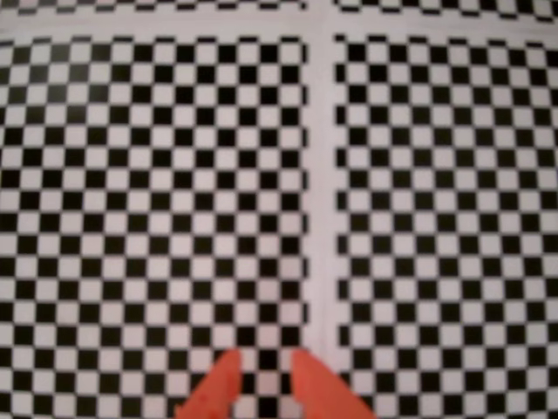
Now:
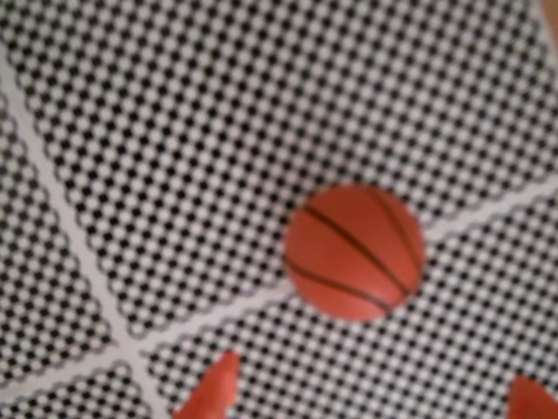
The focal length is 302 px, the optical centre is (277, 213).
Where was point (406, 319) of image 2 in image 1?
out of view
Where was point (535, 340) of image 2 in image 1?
out of view
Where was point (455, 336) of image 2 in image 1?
out of view
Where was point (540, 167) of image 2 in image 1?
out of view
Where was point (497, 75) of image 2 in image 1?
out of view
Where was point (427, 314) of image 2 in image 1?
out of view
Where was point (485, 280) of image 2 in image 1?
out of view
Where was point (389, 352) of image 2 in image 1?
out of view
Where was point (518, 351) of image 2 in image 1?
out of view
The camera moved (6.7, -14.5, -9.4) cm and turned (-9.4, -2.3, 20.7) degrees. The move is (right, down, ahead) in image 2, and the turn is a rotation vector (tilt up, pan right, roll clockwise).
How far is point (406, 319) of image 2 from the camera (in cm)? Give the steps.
Match in image 1: out of view, so can't triangulate
Depth ~ 18.4 cm
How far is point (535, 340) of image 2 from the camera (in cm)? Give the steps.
Match in image 1: out of view, so can't triangulate
Depth ~ 18.7 cm
